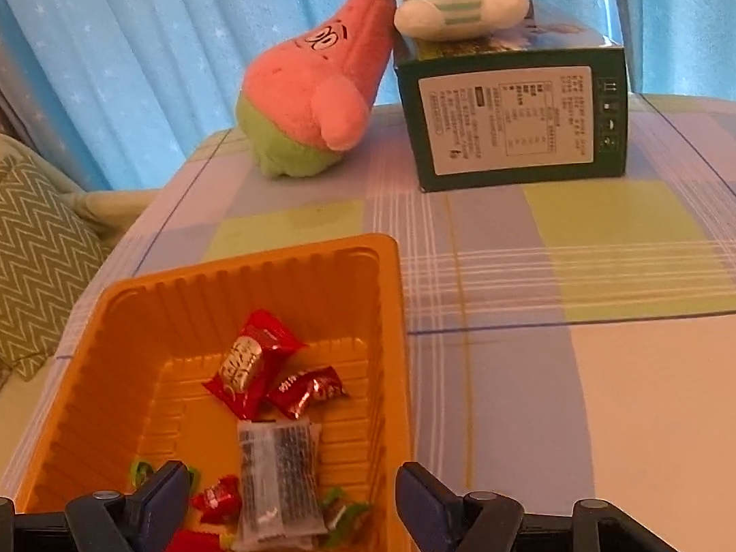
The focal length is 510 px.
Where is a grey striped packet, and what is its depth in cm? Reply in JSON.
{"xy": [278, 478], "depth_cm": 26.5}
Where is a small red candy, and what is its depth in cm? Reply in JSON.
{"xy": [217, 497], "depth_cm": 27.1}
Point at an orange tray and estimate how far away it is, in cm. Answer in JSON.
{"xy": [400, 356], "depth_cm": 24.6}
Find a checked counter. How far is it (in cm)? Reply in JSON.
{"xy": [635, 356], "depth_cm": 27.1}
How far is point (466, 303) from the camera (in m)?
0.343
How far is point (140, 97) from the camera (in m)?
1.036
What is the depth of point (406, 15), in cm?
34.1
